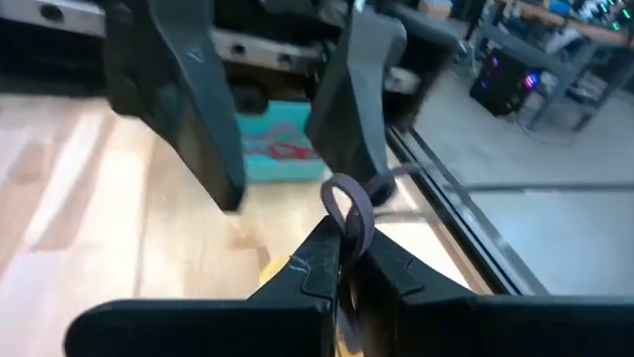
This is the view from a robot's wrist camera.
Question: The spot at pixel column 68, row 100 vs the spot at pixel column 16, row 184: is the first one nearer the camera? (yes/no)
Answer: no

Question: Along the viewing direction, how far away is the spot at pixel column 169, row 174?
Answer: roughly 39.2 centimetres

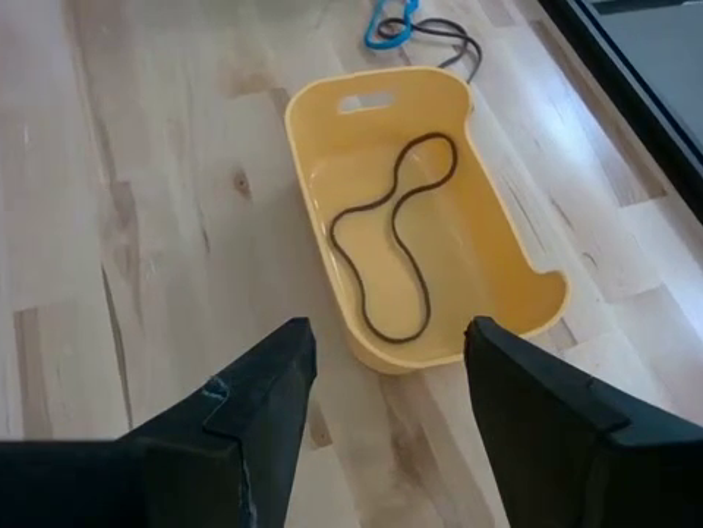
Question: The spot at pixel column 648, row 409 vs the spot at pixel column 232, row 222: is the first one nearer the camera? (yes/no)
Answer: yes

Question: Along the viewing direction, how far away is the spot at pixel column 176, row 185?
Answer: roughly 27.6 centimetres

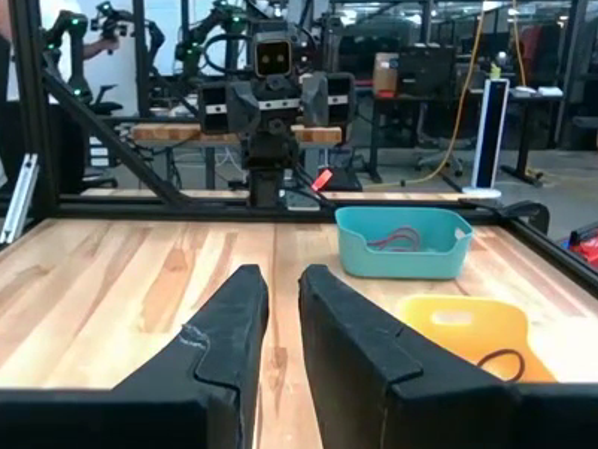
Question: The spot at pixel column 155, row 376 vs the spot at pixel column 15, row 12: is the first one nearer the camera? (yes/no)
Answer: yes

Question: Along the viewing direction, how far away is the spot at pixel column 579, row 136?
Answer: roughly 476.5 centimetres

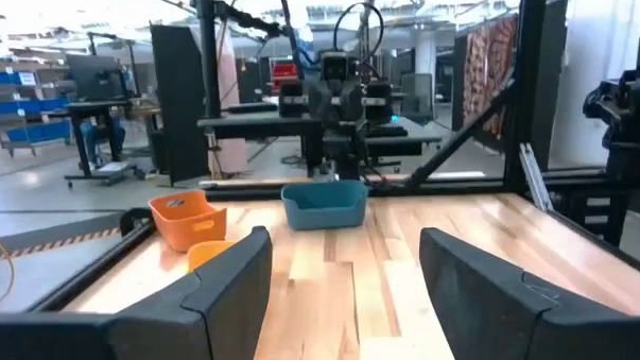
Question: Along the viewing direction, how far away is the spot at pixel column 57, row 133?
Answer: roughly 504.7 centimetres

